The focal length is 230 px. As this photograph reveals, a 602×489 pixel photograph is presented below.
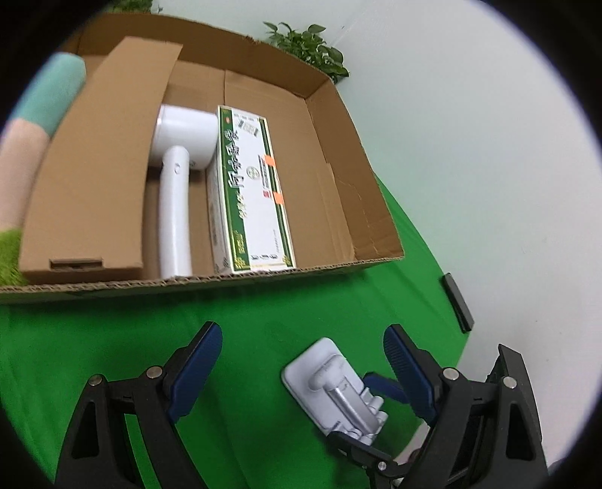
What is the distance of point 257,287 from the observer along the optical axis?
8.14 inches

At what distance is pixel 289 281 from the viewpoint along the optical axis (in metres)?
0.232

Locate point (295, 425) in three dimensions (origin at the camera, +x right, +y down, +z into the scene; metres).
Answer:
(-0.005, 0.137, 0.151)

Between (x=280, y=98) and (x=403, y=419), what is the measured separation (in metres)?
0.513

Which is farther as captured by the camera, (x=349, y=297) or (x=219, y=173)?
(x=349, y=297)

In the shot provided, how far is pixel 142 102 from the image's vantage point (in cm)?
10.8

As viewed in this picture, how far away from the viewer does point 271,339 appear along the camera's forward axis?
7.38 inches

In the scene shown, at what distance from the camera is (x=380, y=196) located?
27.6 cm

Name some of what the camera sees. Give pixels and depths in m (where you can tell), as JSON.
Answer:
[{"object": "plush toy", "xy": [23, 151]}, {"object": "brown cardboard box", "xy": [98, 158]}, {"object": "white hair dryer", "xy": [177, 169], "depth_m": 0.143}, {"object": "green-and-white carton", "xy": [252, 192], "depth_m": 0.194}]

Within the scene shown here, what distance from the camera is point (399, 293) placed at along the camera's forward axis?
345 mm

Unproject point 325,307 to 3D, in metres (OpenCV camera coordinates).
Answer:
(0.026, 0.052, 0.243)

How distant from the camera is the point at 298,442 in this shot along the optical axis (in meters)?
0.143

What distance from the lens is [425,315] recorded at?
0.359 meters

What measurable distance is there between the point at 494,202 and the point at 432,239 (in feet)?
0.731

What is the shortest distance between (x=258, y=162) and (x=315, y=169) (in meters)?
0.128

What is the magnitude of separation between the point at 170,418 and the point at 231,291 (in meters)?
0.141

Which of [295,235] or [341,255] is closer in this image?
[295,235]

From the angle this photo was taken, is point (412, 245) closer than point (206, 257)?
No
